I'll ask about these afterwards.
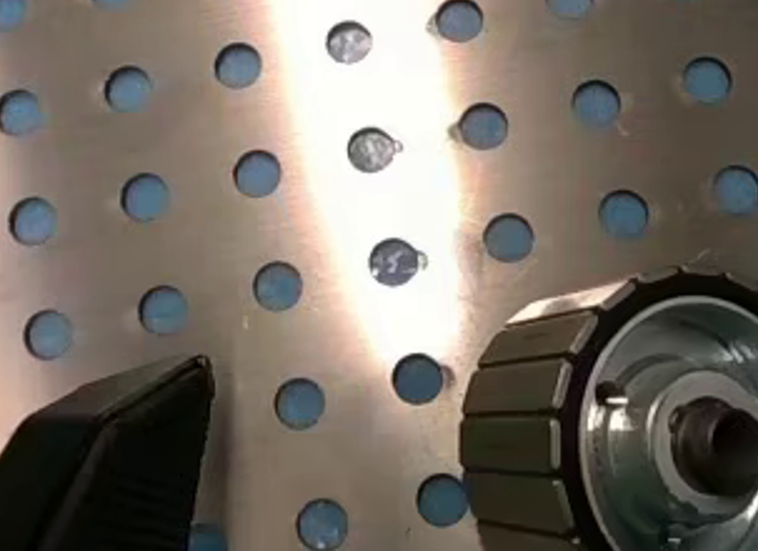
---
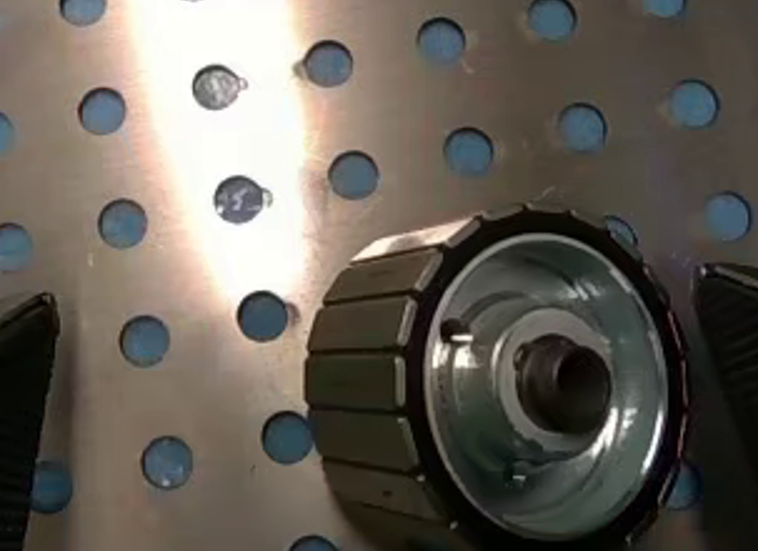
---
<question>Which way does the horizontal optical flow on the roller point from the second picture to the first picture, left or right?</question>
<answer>right</answer>
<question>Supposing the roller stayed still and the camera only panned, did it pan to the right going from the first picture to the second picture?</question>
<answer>yes</answer>
